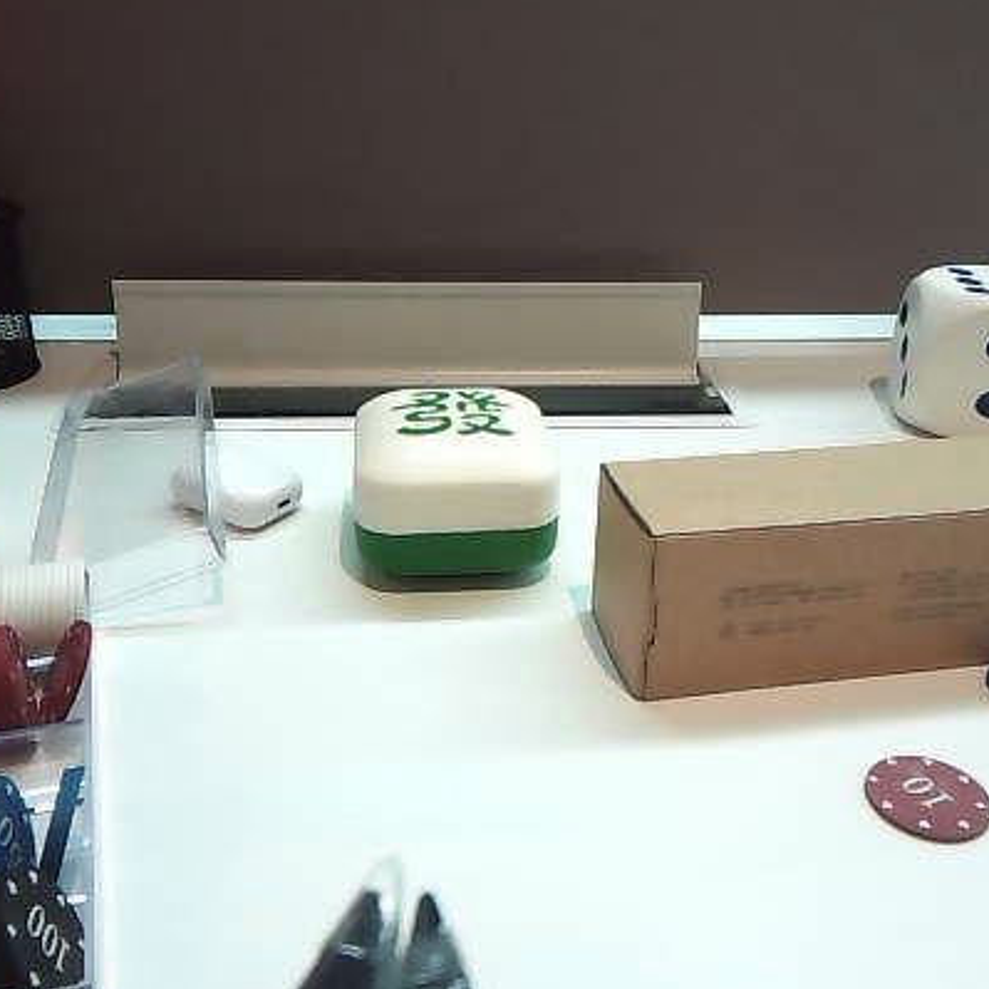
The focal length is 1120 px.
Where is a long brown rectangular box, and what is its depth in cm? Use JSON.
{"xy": [940, 556], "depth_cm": 40.6}
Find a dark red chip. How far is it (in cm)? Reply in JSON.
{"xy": [928, 796], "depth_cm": 36.0}
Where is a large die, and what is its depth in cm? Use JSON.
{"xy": [982, 348], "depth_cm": 60.4}
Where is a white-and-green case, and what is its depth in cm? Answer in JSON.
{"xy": [459, 484], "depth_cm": 45.0}
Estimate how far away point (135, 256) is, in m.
0.720
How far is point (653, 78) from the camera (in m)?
0.687
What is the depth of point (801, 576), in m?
0.397
